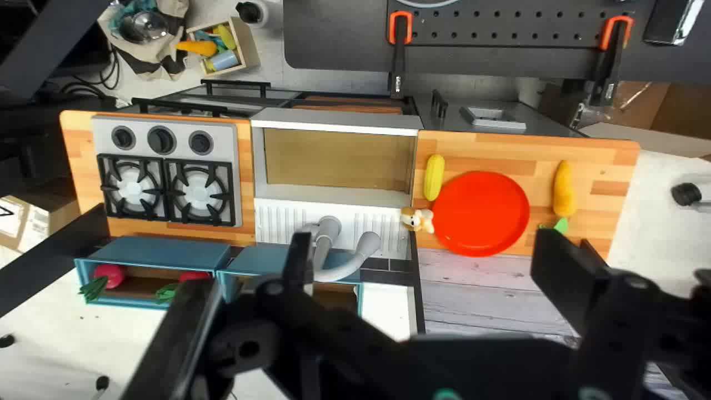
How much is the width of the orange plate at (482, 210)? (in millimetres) 175 mm
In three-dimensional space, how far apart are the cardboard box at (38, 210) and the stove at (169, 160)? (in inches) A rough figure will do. 28 in
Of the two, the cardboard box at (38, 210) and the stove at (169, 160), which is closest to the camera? the stove
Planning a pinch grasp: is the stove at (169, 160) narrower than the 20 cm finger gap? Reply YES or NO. NO
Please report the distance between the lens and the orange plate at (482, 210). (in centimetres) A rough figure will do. 79 cm
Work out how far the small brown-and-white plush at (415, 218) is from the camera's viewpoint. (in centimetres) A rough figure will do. 80 cm
